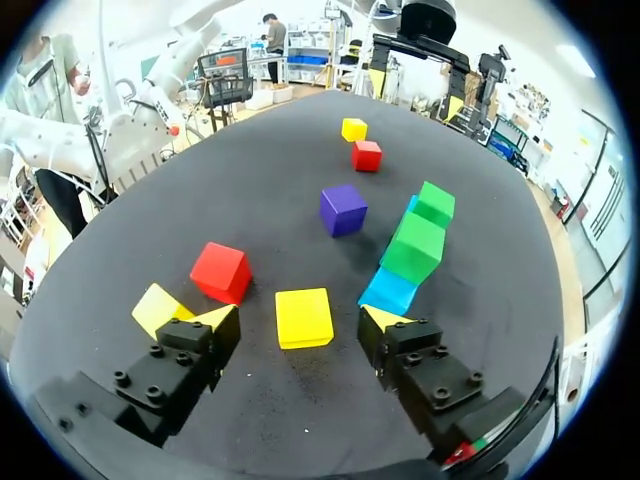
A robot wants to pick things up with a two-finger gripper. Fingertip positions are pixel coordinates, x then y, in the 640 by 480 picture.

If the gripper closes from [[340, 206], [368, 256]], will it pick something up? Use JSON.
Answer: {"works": false, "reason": "finger_hits_object"}

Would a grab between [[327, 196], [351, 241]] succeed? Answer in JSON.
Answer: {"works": true}

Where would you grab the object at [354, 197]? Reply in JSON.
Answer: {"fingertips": [[317, 198], [336, 243]]}

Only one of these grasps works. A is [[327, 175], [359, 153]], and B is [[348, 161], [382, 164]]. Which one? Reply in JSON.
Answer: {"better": "B", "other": "slips"}

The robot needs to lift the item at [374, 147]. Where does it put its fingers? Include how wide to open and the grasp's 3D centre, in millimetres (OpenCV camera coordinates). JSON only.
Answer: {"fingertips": [[345, 160], [382, 162]], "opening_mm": 53, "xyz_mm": [76, -94, 257]}

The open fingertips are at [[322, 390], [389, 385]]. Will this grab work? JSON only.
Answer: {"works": false, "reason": "misses"}

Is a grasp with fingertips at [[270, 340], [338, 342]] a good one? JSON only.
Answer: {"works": true}

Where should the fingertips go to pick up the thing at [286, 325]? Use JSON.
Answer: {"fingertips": [[262, 328], [342, 320]]}

